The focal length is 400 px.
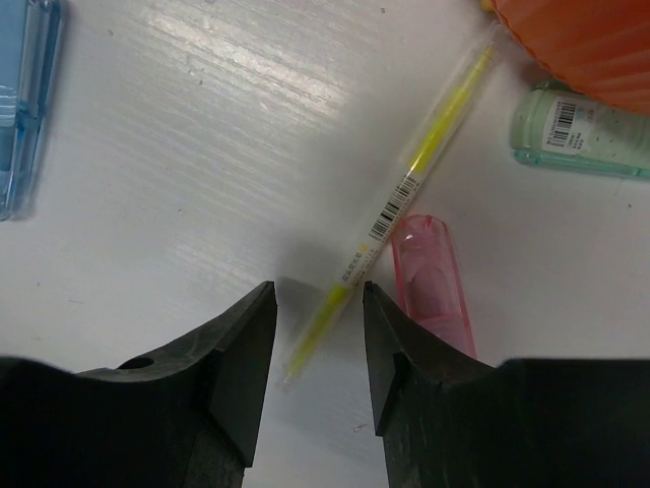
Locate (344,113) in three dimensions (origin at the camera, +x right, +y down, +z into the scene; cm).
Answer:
(0.4, -4.4, 13.8)

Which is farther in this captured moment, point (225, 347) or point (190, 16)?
point (190, 16)

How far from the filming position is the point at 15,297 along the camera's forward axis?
162 millimetres

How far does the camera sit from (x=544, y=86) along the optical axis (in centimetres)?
12.6

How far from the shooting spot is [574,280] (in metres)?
0.149

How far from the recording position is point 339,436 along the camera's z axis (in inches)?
6.76

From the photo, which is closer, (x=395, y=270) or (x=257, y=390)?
(x=257, y=390)

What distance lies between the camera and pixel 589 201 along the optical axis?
0.464 feet

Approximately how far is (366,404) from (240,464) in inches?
3.12

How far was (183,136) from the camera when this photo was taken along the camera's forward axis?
14.2 centimetres

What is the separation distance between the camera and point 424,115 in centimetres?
13.7

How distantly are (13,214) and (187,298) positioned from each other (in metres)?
0.073

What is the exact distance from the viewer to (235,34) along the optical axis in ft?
0.436

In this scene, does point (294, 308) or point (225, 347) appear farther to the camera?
point (294, 308)

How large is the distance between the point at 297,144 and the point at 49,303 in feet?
0.400

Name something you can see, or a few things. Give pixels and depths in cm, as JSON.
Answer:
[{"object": "yellow pen", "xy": [406, 193], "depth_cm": 14.4}, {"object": "pink marker", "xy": [437, 285], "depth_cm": 14.4}, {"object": "green marker", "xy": [579, 132], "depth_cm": 12.4}]

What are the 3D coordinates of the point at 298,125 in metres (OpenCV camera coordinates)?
(-0.013, -0.040, 0.140)

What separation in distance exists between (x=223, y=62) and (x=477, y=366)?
4.83 inches
